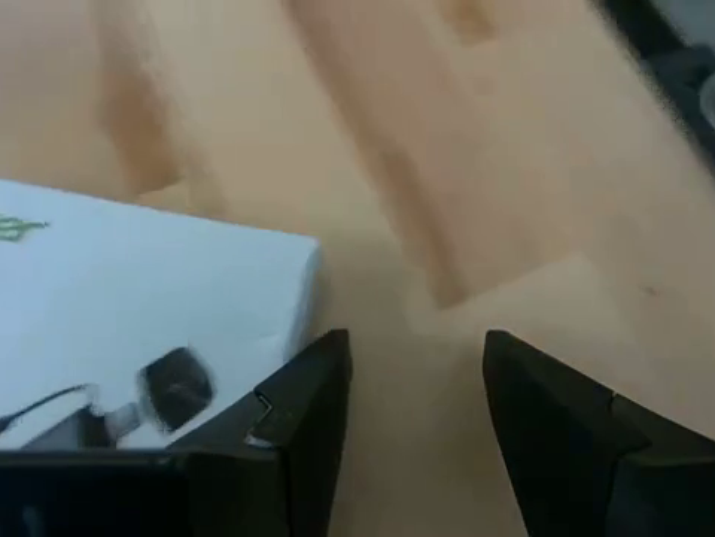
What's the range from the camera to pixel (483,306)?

12.3 centimeters

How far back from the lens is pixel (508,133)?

14.1 centimeters

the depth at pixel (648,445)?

5.8 centimeters

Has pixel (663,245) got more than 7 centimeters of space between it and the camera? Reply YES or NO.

YES

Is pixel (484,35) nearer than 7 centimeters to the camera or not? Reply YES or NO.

NO

